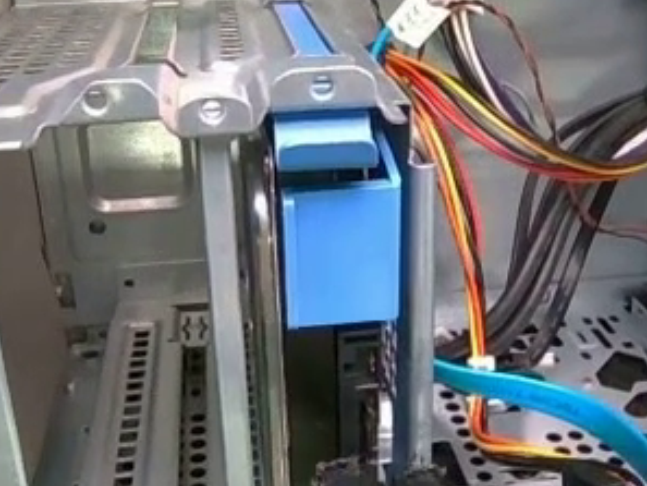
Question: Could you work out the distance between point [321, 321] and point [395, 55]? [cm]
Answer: 13.3

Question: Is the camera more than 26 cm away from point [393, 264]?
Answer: no

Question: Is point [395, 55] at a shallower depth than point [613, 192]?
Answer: yes

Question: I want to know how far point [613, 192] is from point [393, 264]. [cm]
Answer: 21.0

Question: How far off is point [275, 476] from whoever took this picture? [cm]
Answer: 18.4

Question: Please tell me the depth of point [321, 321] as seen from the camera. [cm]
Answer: 16.1

